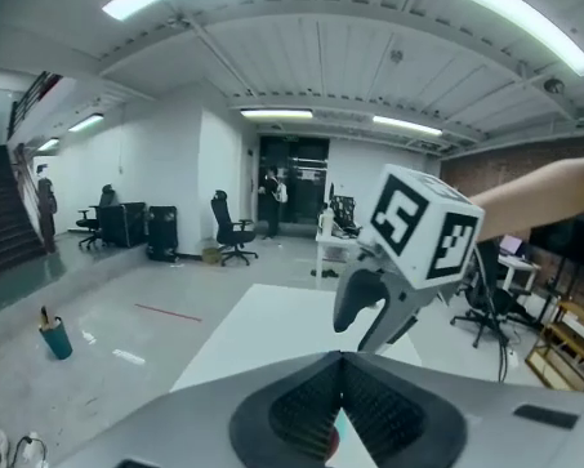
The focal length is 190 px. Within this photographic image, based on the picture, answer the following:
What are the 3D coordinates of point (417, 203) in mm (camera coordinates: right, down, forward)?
(82, -23, 113)

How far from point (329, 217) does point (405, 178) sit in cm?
182.9

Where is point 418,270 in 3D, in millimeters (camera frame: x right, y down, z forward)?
(84, 23, 111)

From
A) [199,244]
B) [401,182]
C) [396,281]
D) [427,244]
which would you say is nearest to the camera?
[427,244]

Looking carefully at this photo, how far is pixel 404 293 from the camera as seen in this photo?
0.15m

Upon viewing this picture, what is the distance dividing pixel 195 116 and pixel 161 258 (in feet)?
8.01

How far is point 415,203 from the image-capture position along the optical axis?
0.374 ft

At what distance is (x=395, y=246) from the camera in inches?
5.30

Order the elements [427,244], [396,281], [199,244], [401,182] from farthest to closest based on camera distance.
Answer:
[199,244] → [396,281] → [401,182] → [427,244]

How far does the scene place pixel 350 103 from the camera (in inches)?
125.53

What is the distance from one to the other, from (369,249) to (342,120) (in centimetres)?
465.2

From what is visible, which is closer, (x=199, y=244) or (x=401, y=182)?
(x=401, y=182)

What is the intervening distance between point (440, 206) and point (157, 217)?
404.0cm

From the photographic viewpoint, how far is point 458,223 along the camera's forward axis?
0.335 ft

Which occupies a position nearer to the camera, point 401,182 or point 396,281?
point 401,182

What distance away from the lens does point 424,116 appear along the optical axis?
293.6 centimetres

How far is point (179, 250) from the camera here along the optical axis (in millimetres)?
3453

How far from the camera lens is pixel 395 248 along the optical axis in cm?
13.5

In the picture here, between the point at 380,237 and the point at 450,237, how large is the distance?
5.7 cm

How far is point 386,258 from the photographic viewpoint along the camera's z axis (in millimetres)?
169

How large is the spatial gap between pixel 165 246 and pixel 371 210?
12.883 ft

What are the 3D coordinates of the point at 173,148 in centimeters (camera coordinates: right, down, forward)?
(-205.0, -145.4, 314.1)
